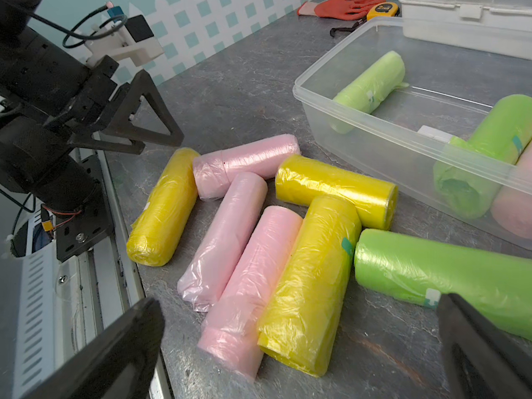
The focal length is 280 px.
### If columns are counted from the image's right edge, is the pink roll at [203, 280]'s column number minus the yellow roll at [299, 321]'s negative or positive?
Positive.

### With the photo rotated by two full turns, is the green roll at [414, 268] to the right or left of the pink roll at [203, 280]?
Right.

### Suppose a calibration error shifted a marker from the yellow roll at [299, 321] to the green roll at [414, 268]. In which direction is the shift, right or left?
Right.

